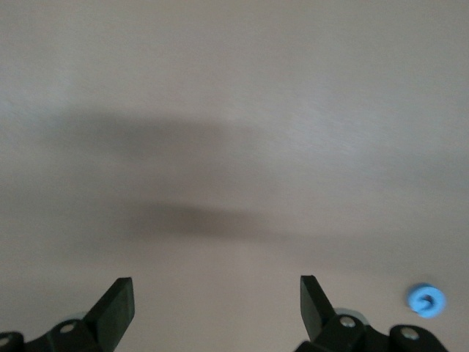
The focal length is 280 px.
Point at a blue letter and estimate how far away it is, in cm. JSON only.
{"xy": [426, 301], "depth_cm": 27.8}
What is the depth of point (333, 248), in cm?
27.2
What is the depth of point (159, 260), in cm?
27.2
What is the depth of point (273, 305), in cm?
28.0
